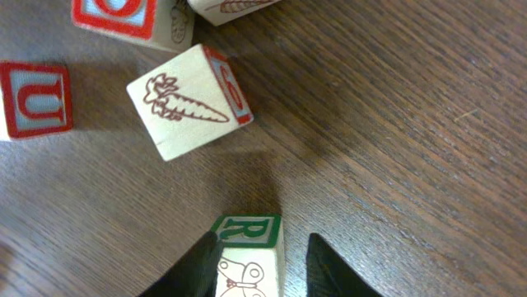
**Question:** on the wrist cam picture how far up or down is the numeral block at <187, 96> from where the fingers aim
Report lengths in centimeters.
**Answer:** 5.0 up

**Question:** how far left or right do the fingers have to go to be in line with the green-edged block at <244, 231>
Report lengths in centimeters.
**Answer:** 0.7 left

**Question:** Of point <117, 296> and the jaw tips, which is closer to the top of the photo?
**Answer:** the jaw tips

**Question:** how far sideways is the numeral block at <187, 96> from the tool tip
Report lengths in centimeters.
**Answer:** 2.4 left

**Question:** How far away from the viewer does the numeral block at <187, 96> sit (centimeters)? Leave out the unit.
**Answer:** 8.8

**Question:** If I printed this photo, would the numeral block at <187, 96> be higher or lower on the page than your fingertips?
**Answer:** higher

